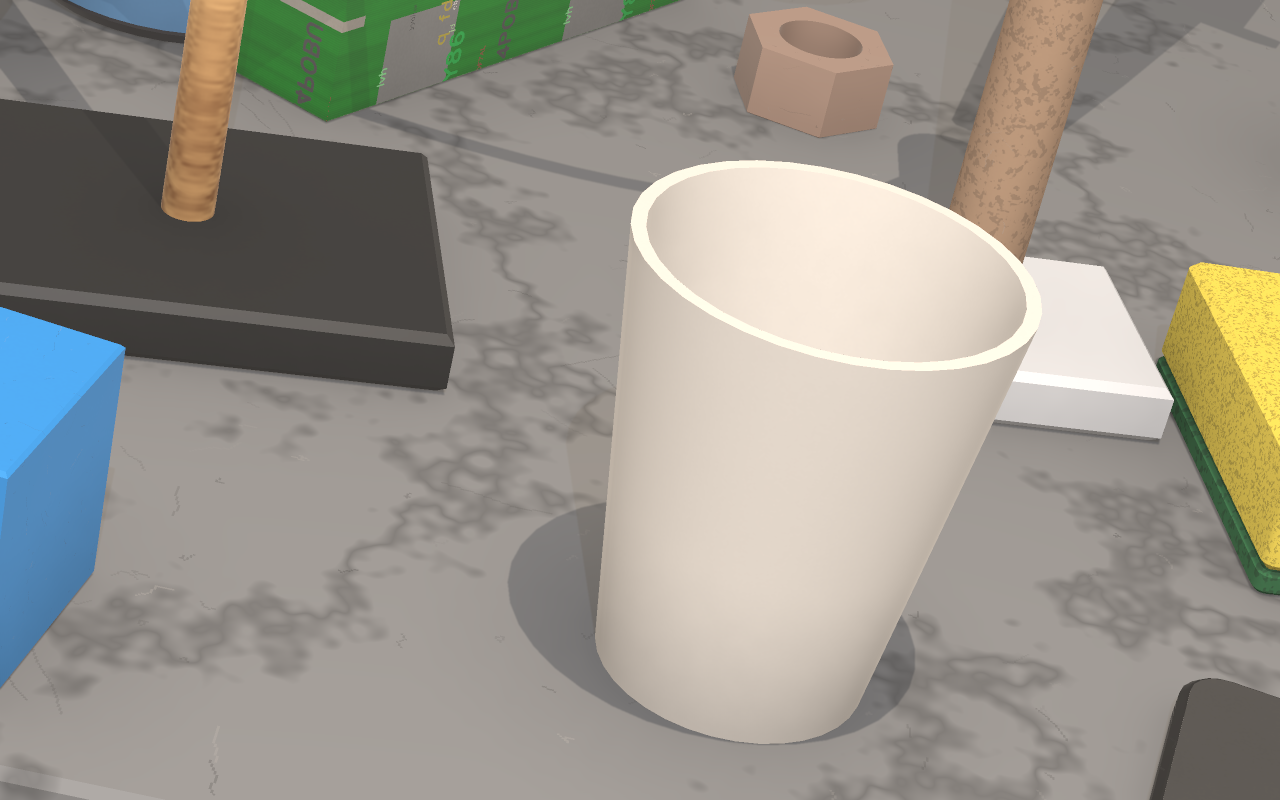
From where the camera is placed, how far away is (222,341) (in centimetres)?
68.3

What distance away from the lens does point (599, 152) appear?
2.702 ft

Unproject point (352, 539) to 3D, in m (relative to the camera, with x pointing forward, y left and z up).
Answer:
(0.639, 0.060, -0.029)

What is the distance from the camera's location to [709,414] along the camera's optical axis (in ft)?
1.854

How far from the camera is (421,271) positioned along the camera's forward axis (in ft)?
2.342

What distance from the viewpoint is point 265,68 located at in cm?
81.1

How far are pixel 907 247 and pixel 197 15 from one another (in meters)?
0.177

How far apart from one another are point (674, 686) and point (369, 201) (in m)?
0.186

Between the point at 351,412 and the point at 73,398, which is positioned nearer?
the point at 73,398

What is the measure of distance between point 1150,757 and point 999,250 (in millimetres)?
113

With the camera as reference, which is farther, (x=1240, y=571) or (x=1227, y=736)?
(x=1240, y=571)

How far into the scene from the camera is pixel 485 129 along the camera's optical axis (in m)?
0.821

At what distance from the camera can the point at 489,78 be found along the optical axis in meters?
0.850

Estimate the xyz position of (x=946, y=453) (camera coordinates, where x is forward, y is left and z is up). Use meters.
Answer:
(0.572, -0.057, -0.010)

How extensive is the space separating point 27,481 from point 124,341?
0.133 m

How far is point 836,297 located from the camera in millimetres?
625

